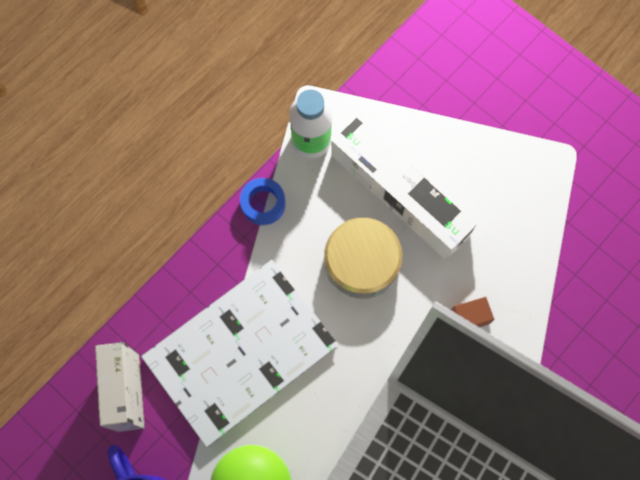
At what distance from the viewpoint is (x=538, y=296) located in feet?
3.101

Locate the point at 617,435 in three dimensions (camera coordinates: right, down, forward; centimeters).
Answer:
(25.7, 16.9, 73.9)

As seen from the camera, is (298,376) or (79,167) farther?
(79,167)

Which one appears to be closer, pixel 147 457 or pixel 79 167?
pixel 147 457

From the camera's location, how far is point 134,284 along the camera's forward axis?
1844 mm

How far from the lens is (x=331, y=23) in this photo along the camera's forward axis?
2026 mm

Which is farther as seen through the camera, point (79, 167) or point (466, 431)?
point (79, 167)

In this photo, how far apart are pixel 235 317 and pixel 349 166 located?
21.4 centimetres

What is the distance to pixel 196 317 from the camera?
925mm

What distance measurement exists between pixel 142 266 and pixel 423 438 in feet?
3.594

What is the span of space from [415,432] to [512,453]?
3.98 inches

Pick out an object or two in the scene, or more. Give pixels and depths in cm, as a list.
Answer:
- book [239, 352]: 91.4 cm
- can [362, 258]: 92.0 cm

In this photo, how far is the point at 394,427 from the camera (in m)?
0.891

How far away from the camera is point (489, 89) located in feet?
3.337

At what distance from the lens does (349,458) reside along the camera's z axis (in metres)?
0.883

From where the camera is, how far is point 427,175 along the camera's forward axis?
985 mm

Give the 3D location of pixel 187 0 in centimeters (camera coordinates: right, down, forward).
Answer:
(-31.7, -57.2, 204.2)

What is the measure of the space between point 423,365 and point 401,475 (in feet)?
0.415
